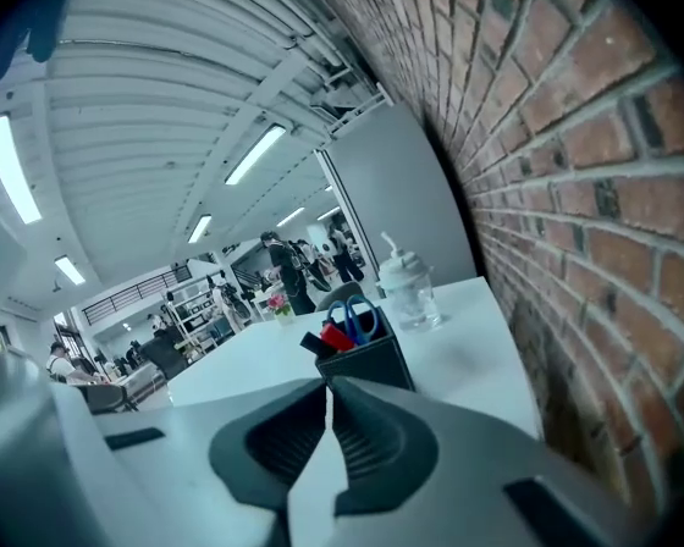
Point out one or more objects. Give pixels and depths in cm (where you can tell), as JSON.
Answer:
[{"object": "red pen", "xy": [336, 332]}, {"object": "pen holder", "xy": [370, 362], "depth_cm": 16.9}]

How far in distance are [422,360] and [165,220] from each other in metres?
4.314

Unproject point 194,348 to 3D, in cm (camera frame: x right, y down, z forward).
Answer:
(-216.9, 109.7, 213.9)

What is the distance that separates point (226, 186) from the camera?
294.1cm

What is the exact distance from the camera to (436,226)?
85.4 cm

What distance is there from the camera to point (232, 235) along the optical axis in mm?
4397

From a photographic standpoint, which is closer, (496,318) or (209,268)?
(496,318)

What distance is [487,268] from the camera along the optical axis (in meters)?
0.823

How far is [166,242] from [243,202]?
6.814 ft

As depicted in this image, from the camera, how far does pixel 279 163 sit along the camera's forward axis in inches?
126.82

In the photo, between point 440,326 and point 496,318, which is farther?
point 440,326

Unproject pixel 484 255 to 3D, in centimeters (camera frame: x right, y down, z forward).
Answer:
(73.2, -9.8, 83.0)

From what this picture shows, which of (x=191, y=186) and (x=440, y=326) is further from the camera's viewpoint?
(x=191, y=186)

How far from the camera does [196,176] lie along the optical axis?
86.66 inches

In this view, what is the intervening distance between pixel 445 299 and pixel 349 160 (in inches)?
33.94

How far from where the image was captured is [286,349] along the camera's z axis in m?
0.540

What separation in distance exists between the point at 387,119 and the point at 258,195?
4134 mm

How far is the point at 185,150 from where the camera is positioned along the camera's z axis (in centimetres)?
163.3
